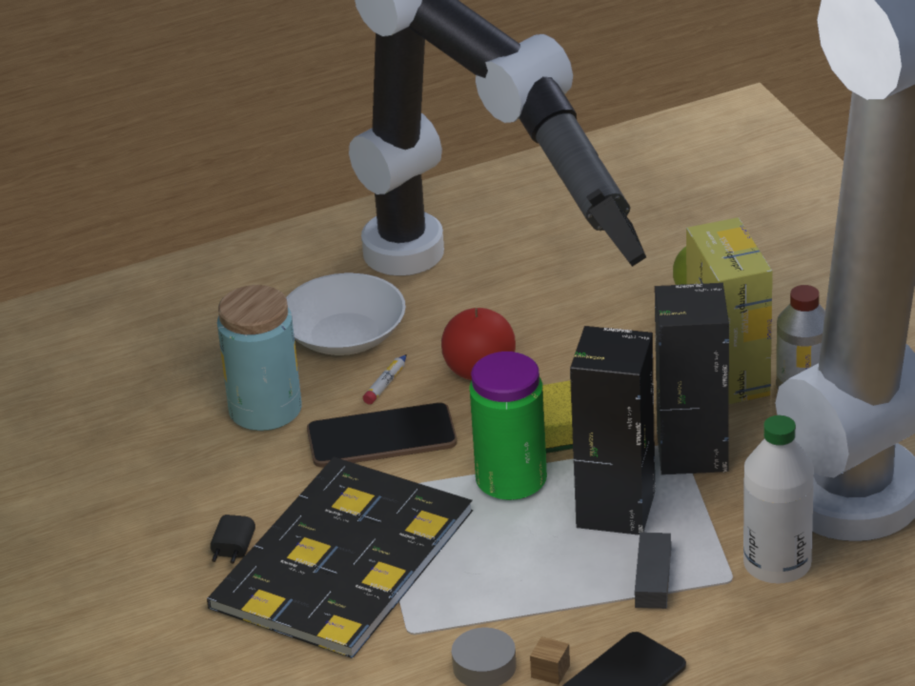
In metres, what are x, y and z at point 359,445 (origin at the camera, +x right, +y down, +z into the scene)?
(-0.102, 0.107, 2.912)

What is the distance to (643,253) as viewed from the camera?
2.860 metres

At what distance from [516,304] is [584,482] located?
0.404m

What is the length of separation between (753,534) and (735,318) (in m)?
0.280

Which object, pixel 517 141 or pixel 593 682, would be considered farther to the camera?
pixel 517 141

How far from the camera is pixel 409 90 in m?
3.028

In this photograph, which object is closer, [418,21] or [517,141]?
[418,21]

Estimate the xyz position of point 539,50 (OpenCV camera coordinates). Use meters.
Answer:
(0.087, -0.310, 2.960)

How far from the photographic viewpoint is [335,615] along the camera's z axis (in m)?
2.689

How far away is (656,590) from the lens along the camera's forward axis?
268.3cm

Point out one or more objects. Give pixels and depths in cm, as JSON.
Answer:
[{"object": "bottle", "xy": [778, 505], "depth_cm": 265.7}]

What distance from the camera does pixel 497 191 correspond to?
10.817 feet

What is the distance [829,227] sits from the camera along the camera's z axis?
3.199 metres

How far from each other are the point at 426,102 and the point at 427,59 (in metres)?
0.149

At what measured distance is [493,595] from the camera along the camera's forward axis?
272.1cm

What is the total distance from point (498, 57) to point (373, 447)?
1.421 ft

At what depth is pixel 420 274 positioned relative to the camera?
124.72 inches

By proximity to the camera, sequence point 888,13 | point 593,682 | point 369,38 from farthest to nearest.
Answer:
point 369,38
point 593,682
point 888,13
